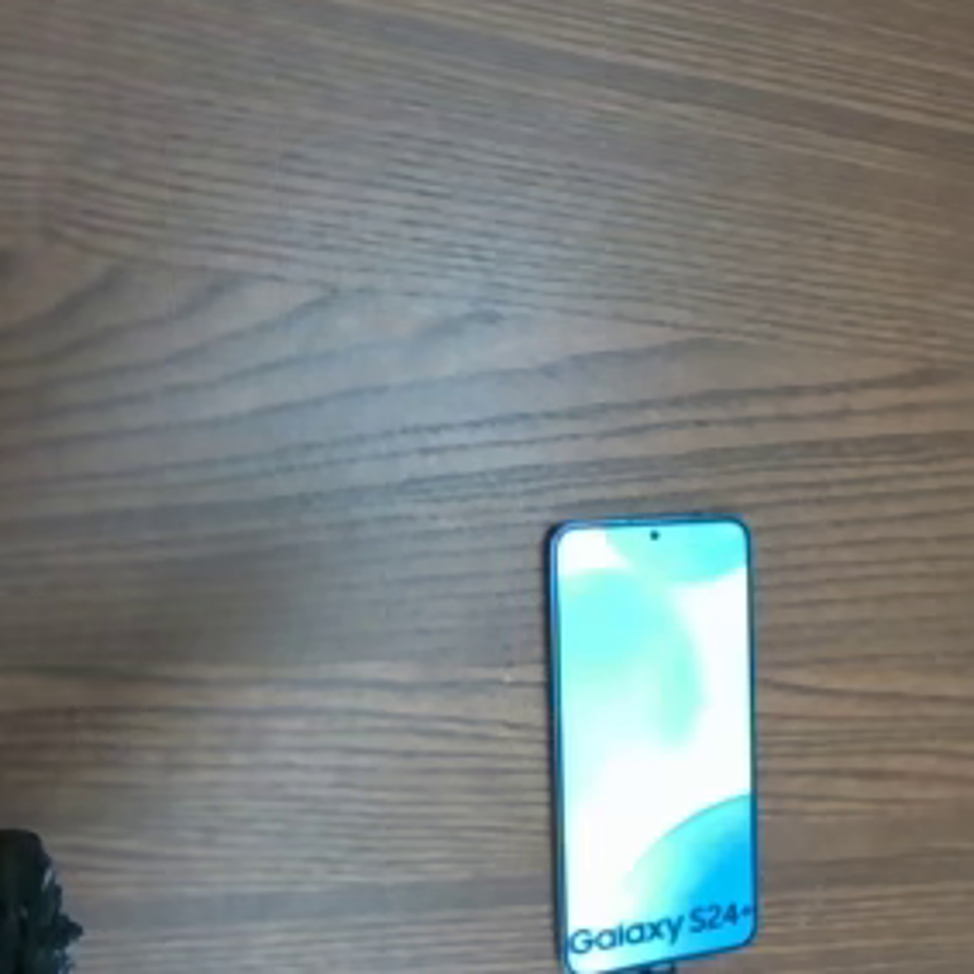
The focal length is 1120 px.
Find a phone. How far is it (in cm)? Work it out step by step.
Pixel: (655, 710)
Endpoints: (648, 517), (661, 961)
Size in pixels = sqrt((661 - 648)^2 + (961 - 517)^2) = 444 px
Real size ≈ 15.8 cm
Depth = focal length * real size / size in pixels = 1120 * 15.8 / 444 = 39.9 cm
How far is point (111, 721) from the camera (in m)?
0.337
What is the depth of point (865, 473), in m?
0.432
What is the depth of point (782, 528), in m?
0.419
